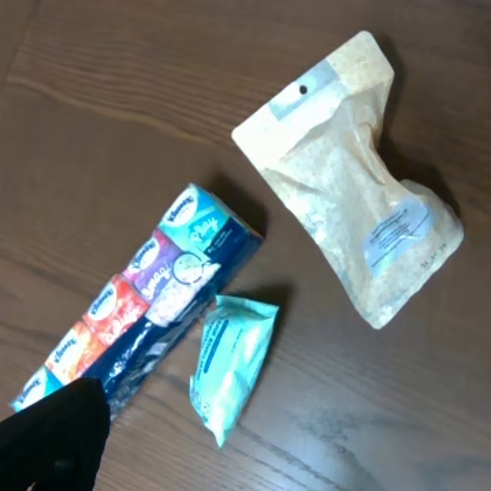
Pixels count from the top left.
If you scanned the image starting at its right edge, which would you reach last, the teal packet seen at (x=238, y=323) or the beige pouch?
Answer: The teal packet
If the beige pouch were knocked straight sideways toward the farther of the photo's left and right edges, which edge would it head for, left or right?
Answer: Left
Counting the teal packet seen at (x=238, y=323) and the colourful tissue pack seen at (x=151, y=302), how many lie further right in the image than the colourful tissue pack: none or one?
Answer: One
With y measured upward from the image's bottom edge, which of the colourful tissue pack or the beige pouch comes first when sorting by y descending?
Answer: The beige pouch
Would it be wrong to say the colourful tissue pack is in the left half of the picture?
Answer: No
